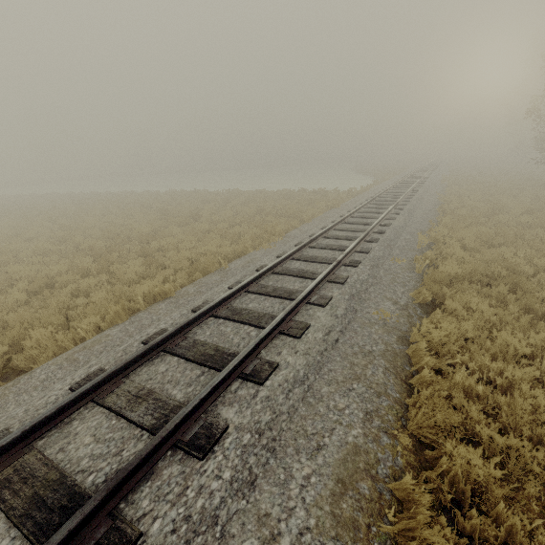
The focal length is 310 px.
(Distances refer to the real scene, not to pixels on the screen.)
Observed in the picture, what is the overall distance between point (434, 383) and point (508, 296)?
3752 mm

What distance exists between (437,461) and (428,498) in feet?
2.36

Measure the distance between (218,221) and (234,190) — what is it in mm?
13967

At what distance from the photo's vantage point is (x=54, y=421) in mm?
3981

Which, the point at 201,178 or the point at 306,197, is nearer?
the point at 306,197

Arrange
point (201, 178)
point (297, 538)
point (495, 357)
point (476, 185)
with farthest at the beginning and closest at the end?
point (201, 178) > point (476, 185) > point (495, 357) > point (297, 538)

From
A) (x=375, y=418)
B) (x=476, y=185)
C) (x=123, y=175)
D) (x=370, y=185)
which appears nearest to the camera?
(x=375, y=418)

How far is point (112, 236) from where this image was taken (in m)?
14.2

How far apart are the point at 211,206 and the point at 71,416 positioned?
17.3 m

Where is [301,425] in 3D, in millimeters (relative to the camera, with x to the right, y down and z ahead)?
(373, 1897, 3899)

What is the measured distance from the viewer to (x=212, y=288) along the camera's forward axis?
800 cm

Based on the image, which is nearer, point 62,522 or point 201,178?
point 62,522

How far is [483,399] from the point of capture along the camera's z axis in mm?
4417

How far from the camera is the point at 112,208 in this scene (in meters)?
22.6

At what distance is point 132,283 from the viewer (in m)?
9.58

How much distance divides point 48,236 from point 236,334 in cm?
1541

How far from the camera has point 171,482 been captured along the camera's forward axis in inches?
127

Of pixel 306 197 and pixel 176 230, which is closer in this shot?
pixel 176 230

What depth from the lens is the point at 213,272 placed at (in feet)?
30.3

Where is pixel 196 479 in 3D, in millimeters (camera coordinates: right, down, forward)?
(-761, 2085, 3223)

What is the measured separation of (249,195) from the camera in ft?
79.6

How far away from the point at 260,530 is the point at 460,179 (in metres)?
33.0
